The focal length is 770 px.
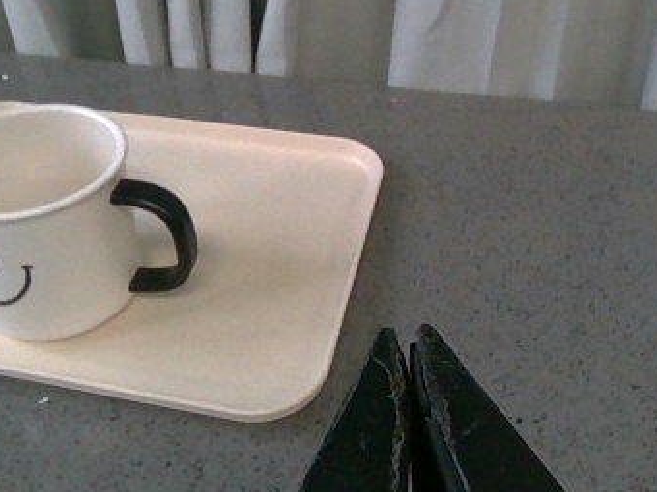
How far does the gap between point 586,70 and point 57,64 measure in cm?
43.5

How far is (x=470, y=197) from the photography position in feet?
1.608

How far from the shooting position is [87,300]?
1.279 ft

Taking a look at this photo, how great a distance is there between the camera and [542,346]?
1.279ft

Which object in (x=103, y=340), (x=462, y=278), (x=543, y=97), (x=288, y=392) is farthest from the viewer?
(x=543, y=97)

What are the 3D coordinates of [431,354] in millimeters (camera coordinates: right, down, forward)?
(12, 13, 92)

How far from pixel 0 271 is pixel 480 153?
0.319 meters

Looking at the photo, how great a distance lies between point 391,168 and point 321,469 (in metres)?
0.451

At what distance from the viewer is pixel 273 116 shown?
57.5 centimetres

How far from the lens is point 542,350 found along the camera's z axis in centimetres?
38.9

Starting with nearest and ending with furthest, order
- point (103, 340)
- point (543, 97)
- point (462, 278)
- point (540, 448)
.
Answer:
1. point (540, 448)
2. point (103, 340)
3. point (462, 278)
4. point (543, 97)

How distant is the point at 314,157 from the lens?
1.721ft

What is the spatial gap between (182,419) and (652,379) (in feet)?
0.731

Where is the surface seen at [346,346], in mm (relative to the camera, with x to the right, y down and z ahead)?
(9, 50, 394)

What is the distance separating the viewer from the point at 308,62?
60.8cm

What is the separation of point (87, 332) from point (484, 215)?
24.0 centimetres

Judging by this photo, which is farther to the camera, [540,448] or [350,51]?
[350,51]

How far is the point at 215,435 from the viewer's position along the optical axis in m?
0.354

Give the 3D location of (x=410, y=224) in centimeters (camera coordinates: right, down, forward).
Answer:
(5.0, -1.4, 47.0)

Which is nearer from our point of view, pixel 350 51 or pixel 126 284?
pixel 126 284

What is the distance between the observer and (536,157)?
52.5 centimetres

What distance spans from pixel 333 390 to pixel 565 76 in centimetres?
31.8
